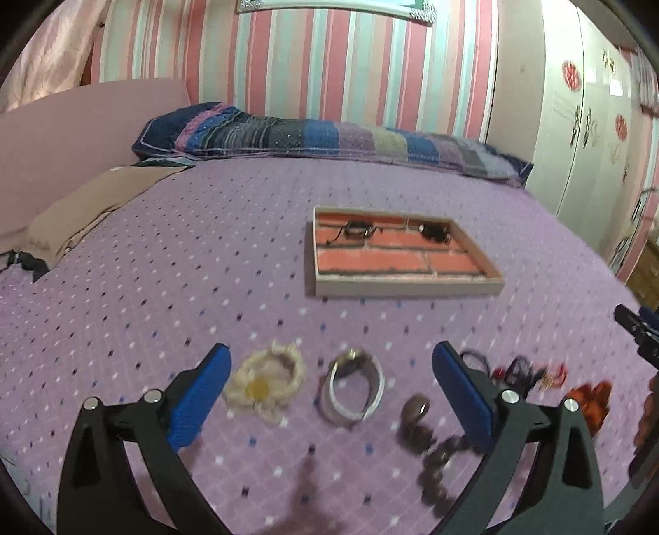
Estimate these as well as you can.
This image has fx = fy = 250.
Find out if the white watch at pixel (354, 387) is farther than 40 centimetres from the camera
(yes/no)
No.
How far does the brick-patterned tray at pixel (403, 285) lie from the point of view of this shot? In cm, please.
Looks like 34.9 centimetres.
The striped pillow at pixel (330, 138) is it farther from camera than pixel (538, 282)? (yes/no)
Yes.
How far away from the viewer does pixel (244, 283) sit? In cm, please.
The camera is 36.6 centimetres from pixel (244, 283).
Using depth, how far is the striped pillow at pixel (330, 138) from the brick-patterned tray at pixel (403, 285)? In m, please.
roughly 0.946 metres
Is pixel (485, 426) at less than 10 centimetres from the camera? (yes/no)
Yes.
